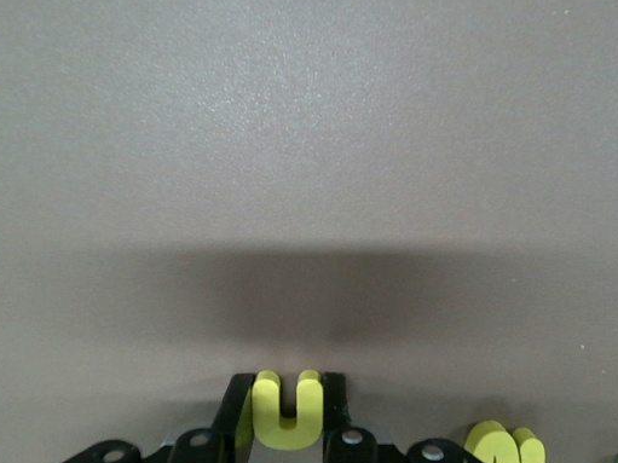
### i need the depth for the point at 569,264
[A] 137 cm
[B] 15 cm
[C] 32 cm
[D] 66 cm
B

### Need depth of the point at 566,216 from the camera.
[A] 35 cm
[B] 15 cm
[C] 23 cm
B

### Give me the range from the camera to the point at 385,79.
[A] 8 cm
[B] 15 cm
B

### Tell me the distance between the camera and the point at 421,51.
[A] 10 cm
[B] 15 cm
B

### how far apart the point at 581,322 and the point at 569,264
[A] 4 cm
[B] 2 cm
B

